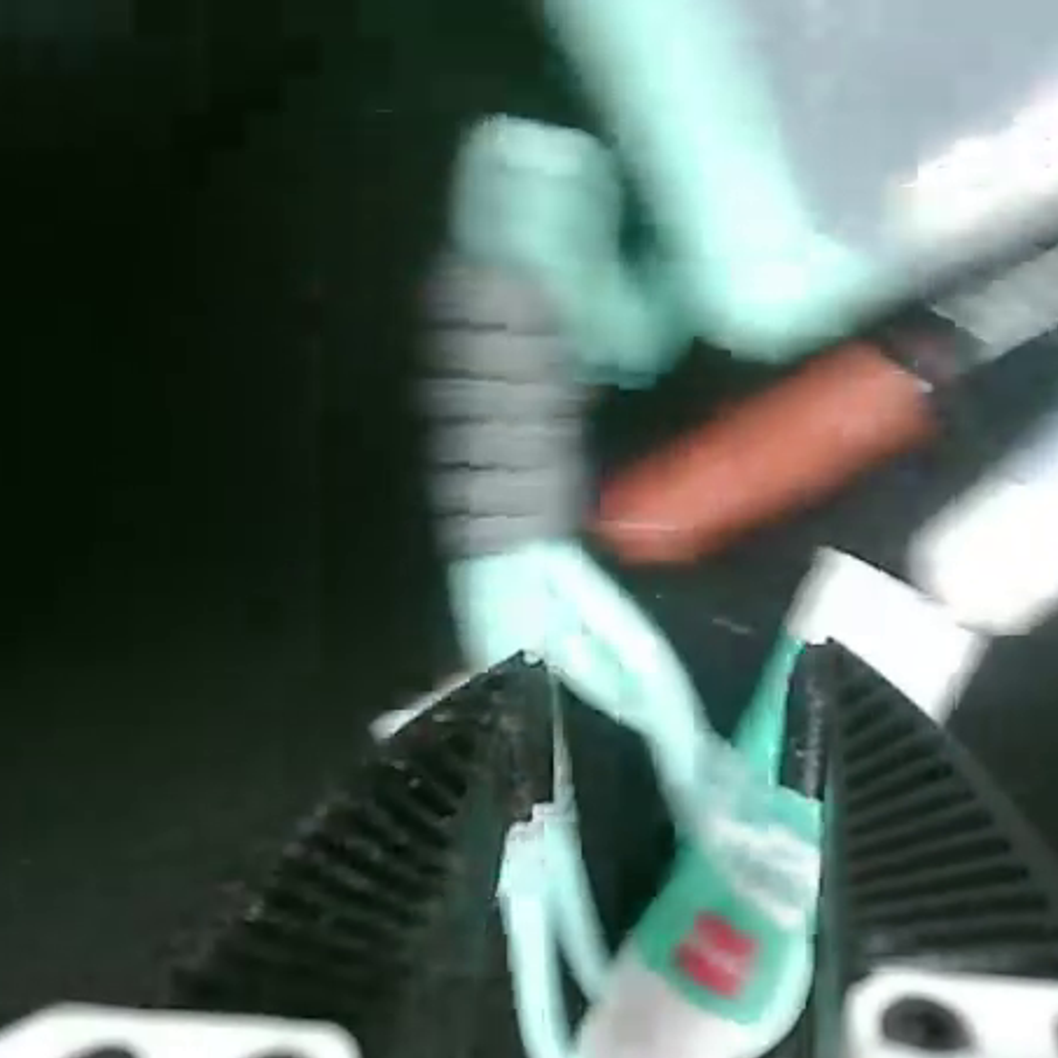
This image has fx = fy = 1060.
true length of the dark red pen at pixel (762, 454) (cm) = 4.9
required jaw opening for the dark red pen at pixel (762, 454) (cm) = 1.7
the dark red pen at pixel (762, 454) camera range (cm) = 14.3
